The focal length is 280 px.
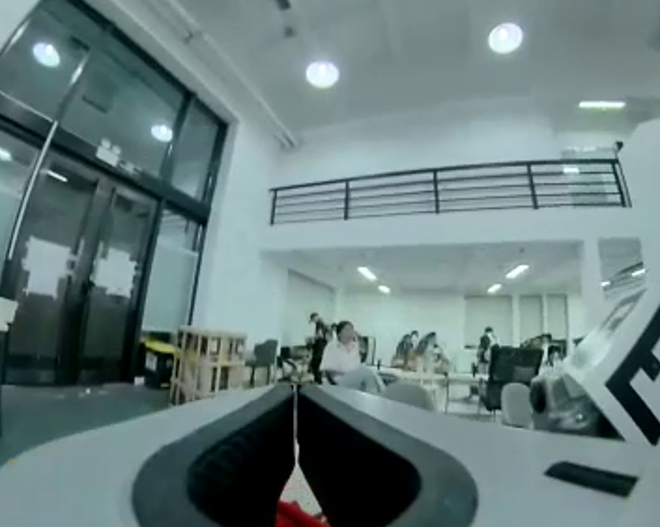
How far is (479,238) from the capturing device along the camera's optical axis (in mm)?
4039

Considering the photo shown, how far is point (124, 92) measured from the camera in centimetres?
280.5

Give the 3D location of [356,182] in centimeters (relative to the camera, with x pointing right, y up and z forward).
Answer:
(48.8, 146.2, 498.4)

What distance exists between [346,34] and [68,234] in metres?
4.70

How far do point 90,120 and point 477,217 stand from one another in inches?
214.39

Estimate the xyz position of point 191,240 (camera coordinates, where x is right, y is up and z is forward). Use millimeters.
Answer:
(-2185, 364, 4129)

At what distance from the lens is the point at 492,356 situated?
7.902ft

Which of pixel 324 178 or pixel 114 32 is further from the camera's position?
pixel 324 178

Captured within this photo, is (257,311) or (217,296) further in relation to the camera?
(257,311)

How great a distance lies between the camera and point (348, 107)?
5167mm

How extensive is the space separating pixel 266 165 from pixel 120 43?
3366 millimetres

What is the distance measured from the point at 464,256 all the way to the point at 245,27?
511.7cm

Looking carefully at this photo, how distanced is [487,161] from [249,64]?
4.37 m

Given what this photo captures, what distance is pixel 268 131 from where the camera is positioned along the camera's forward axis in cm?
539.9

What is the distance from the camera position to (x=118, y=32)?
2468 millimetres

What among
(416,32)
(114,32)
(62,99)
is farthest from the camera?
(416,32)

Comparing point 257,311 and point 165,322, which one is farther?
point 257,311

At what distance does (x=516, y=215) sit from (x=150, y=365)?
5.55 metres

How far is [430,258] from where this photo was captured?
4786 mm

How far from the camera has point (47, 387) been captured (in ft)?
6.43

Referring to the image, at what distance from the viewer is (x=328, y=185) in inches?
203.49

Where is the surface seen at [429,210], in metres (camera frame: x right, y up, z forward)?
(1.612, 0.849, 4.468)

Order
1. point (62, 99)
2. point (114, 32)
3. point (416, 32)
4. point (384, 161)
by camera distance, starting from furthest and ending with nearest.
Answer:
point (384, 161)
point (416, 32)
point (114, 32)
point (62, 99)
